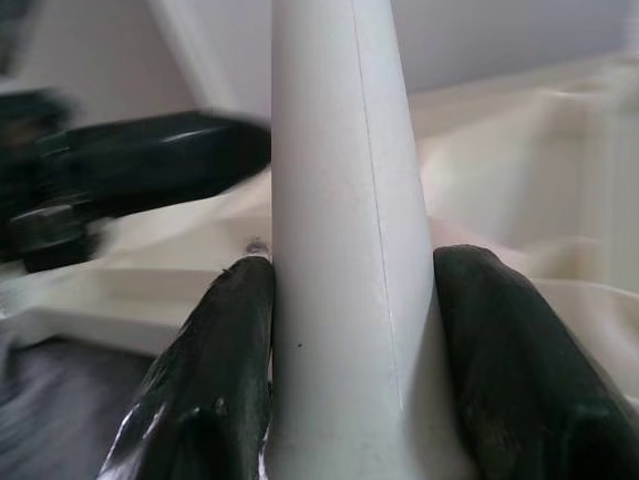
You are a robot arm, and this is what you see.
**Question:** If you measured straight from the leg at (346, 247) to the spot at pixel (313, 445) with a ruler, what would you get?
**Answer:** roughly 3.4 cm

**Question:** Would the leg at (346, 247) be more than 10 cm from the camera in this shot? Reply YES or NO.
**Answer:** NO

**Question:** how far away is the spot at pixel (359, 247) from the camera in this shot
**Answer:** roughly 8.2 cm

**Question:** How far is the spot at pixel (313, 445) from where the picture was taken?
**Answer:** roughly 7.2 cm

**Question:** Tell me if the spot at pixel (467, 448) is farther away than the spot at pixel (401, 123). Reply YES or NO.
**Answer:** NO

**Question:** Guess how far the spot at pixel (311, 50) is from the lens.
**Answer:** roughly 10.0 cm

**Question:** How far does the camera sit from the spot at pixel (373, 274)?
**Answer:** roughly 8.0 cm

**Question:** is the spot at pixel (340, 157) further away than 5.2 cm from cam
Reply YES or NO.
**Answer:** YES

